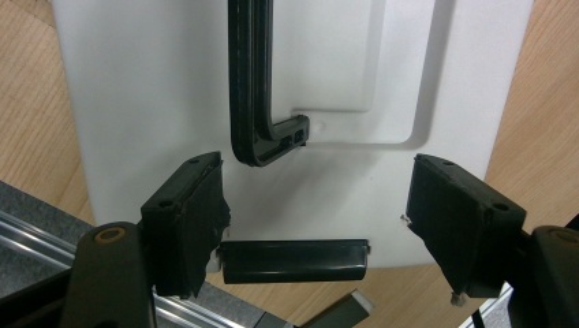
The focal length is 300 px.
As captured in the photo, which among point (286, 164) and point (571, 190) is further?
point (571, 190)

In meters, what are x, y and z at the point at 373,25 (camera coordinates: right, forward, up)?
(0.035, 0.119, 0.056)

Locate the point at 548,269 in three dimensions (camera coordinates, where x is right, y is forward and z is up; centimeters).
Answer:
(5.2, 5.8, -2.1)

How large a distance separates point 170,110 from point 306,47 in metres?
0.061

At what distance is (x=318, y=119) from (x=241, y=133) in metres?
0.056

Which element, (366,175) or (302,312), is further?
(302,312)

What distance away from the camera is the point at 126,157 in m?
0.125

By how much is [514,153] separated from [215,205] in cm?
16.6

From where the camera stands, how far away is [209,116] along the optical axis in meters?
0.124

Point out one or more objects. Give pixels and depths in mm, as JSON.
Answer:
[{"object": "lid", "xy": [157, 88], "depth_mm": 118}, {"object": "black latch", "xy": [290, 261], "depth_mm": 142}]

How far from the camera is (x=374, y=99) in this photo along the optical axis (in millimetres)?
128

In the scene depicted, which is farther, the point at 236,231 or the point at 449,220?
the point at 236,231

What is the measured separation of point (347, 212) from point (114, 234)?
0.101 metres

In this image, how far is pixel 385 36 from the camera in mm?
121

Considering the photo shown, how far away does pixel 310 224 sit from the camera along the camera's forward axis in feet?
0.466

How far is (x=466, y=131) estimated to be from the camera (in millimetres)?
134

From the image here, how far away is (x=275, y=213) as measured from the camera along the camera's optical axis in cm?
13.9

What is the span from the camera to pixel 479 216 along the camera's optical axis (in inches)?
2.77
